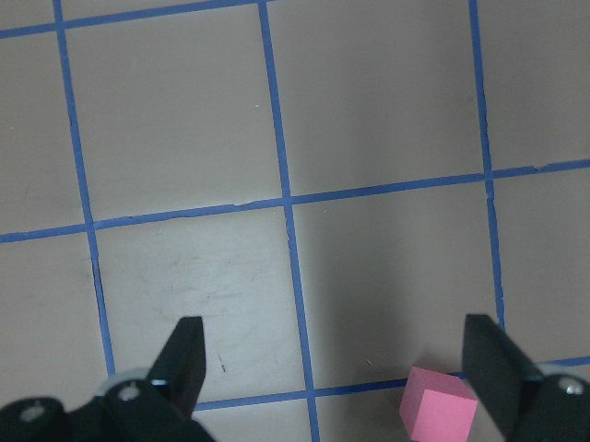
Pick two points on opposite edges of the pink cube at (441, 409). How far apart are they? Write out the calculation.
Actual size ~ 8.2 cm
Edge pixels: (401, 400), (473, 417)
Size in pixels = sqrt((473 - 401)**2 + (417 - 400)**2) = 74 px
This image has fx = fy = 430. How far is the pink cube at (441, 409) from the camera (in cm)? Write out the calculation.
Distance from the camera = focal length * actual size / size in pixels = 430 * 8.2 / 74 = 47.6 cm
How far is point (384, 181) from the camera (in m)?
0.507
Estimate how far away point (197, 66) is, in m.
0.500
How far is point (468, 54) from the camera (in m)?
0.497
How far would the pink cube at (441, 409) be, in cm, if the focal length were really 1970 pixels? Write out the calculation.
Distance from the camera = focal length * actual size / size in pixels = 1970 * 8.2 / 74 = 218.3 cm
